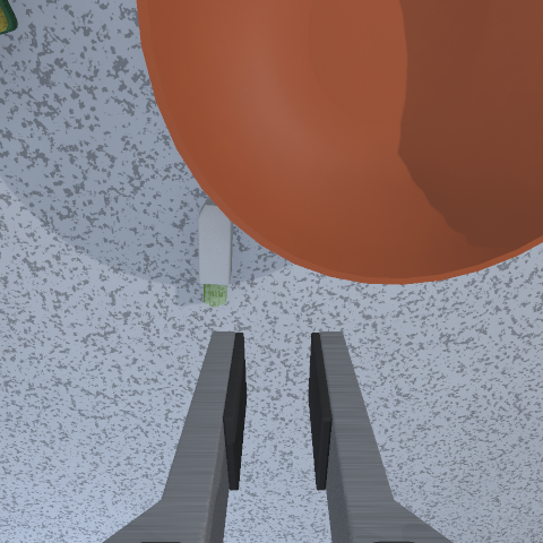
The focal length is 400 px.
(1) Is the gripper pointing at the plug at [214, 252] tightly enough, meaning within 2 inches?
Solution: yes
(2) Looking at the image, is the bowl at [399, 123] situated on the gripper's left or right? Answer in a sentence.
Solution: To center on the bowl at [399, 123], the arm must translate right.
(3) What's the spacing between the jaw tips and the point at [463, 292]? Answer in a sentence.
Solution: Measured at the fingertips, my distance to the point at [463, 292] is 6 inches.
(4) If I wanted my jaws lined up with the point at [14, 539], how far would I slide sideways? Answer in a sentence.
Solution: The lateral shift required before the jaws line up with the point at [14, 539] is 9 inches left.
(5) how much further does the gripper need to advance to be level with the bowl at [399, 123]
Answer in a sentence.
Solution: The gripper's remaining advance to be level with the bowl at [399, 123] is 4 inches.
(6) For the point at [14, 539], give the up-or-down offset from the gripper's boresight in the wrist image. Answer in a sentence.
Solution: In the gripper frame, the vertical correction needed to align with the point at [14, 539] is 12 inches down.
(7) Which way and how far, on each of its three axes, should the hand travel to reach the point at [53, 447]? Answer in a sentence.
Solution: Using the gripper's own axes, the move from the fingertips to the point at [53, 447] is 6 inches left, 7 inches down and 4 inches forward.
